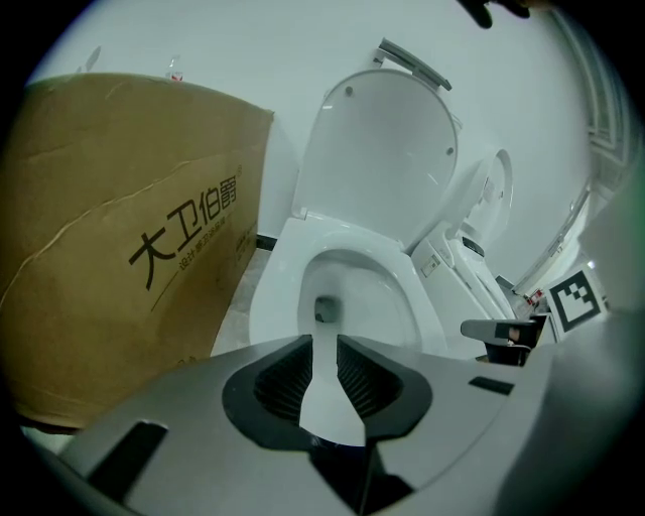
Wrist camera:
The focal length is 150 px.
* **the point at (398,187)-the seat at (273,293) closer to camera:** The seat at (273,293).
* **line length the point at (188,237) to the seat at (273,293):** 21 centimetres.
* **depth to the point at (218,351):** 40 centimetres.
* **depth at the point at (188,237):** 23 centimetres.
